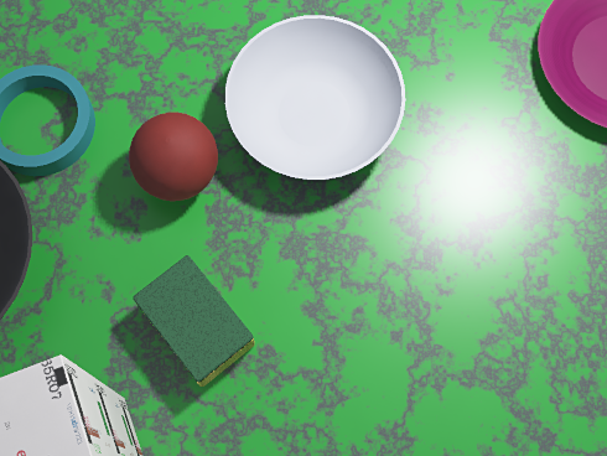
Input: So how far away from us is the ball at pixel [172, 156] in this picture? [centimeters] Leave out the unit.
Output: 75.3
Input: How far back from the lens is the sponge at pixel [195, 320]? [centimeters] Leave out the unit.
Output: 75.2
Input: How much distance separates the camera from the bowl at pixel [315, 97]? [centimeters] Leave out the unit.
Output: 84.2
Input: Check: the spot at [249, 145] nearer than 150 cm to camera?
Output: yes
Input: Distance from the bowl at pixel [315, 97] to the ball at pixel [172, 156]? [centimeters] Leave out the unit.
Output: 15.7
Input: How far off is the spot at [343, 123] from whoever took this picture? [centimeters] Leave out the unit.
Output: 83.5
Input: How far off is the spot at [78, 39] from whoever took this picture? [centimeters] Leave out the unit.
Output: 86.2
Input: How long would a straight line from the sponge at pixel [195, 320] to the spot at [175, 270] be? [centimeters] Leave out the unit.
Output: 4.4
